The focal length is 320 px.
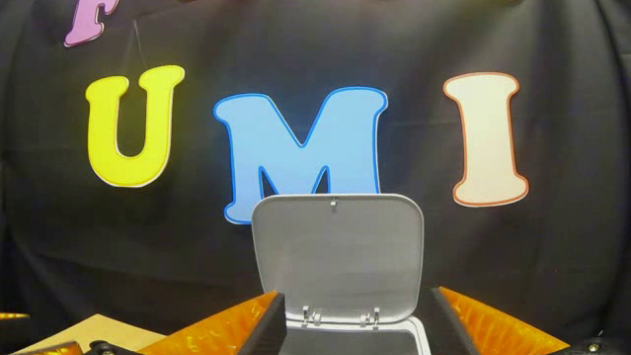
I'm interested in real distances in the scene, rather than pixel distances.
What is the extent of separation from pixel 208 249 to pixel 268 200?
0.37 metres

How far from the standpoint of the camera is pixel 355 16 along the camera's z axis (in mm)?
565

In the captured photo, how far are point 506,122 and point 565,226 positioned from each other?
29.7cm

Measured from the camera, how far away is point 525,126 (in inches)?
20.79

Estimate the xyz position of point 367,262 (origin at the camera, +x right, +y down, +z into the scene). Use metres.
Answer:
(0.057, 0.109, 0.342)

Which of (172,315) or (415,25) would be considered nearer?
(415,25)

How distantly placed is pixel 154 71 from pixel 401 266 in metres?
0.66

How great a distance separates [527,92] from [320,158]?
0.46m

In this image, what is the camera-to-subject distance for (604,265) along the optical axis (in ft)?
1.60

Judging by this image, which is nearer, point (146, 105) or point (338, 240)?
point (338, 240)

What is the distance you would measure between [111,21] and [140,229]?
61.4 cm

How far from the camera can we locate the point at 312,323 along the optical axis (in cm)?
35.1

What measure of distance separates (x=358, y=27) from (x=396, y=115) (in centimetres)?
22.0

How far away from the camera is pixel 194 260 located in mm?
630

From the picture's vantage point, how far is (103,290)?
0.65m

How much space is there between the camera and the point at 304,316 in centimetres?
35.7

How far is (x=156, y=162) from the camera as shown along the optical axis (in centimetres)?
61.6

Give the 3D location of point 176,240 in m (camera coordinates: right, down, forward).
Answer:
(-0.305, 0.156, 0.631)

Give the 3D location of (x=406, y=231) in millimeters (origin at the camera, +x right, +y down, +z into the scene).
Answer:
(97, 68, 329)

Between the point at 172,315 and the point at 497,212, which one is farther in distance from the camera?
the point at 172,315

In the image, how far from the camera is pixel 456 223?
56.4 cm
